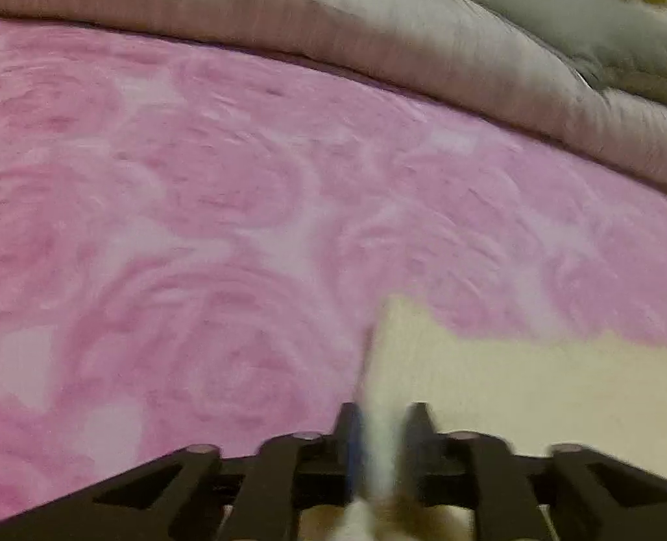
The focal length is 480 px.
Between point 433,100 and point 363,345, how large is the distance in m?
0.340

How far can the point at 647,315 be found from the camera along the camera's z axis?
0.913 feet

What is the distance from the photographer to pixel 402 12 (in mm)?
414

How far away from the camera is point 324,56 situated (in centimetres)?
41.8

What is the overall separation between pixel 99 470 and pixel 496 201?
29.7cm

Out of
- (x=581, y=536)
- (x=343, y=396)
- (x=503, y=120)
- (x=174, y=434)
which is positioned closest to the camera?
(x=581, y=536)

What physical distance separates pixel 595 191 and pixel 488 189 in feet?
0.576

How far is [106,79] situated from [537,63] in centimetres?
42.2

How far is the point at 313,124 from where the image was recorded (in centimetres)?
32.2

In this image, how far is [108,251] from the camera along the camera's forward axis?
0.182 m

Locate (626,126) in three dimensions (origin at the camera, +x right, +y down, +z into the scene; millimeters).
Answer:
(348, -184, 478)

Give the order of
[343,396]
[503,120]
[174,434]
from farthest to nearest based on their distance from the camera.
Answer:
[503,120]
[343,396]
[174,434]

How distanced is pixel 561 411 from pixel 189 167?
0.218m

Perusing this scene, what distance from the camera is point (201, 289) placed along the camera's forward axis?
0.600ft

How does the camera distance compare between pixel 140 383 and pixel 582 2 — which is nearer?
pixel 140 383

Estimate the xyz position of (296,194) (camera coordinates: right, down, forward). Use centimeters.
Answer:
(-2.0, -4.1, 25.2)

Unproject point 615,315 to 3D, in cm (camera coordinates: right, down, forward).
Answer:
(17.8, 2.7, 26.2)

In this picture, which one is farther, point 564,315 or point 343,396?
point 564,315

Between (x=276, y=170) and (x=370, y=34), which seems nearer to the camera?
(x=276, y=170)

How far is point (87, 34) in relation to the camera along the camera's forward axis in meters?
0.348

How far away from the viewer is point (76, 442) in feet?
0.399

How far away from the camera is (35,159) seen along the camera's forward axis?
8.29 inches

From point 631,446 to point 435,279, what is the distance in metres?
0.125
